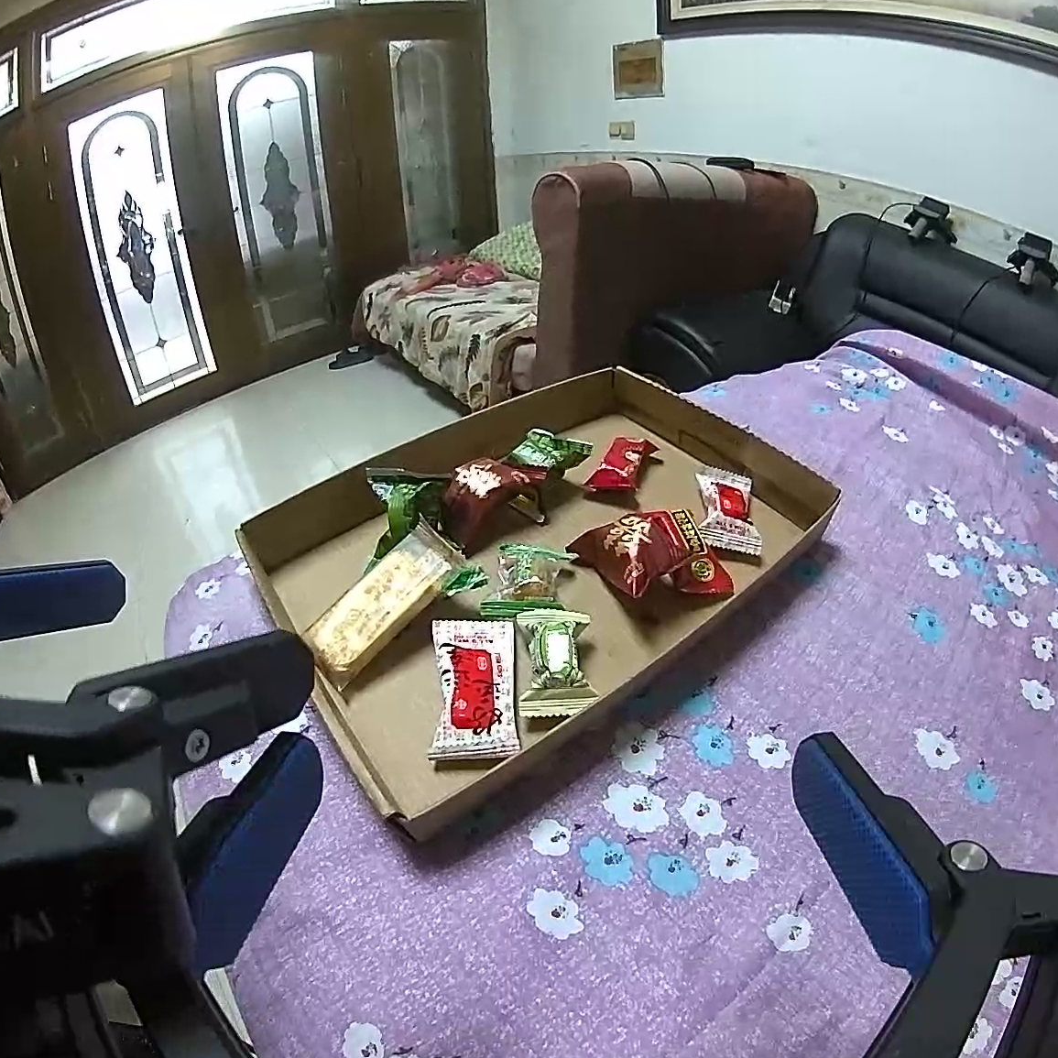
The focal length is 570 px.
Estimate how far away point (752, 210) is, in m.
1.327
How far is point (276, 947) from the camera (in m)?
0.163
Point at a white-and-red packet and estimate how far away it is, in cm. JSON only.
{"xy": [474, 685], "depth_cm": 24.5}
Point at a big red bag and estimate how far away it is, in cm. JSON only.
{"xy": [647, 552], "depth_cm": 27.9}
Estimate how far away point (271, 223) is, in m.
2.218
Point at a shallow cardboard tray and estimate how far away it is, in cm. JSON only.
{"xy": [399, 713], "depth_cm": 24.9}
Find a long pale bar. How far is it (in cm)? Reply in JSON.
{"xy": [381, 607], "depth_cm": 26.4}
